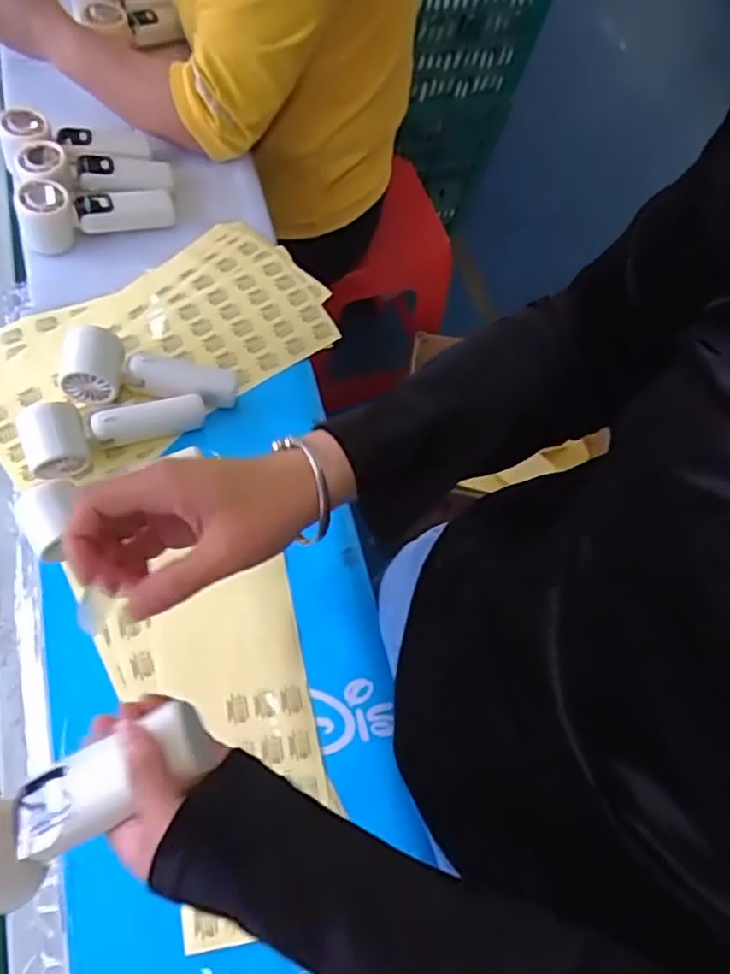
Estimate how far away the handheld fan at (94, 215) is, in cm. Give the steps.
Edges: (15, 212), (174, 224)
Physical span ≈ 17.5 cm
Apparent span = √((174 - 15)² + (224 - 212)²) = 159 px
Focal length ≈ 670 px
Distance = focal length × physical span / apparent span = 670 × 17.5 / 159 = 73.7 cm
